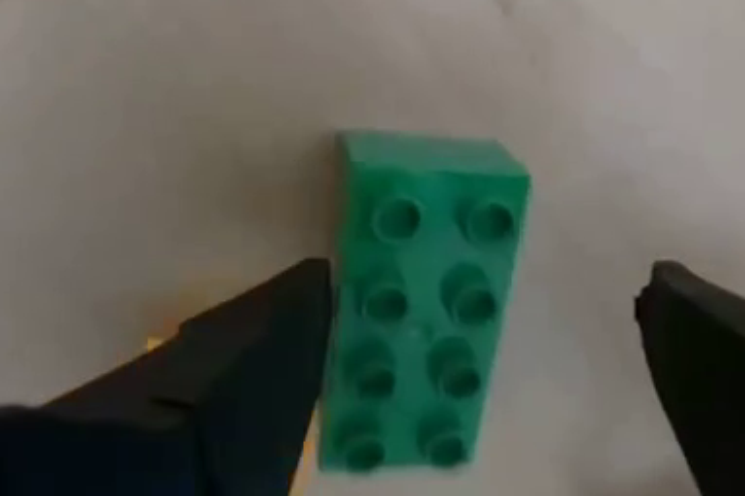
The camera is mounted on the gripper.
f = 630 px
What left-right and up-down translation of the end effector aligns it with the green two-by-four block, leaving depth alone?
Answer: 1.1 cm to the left, 0.7 cm down
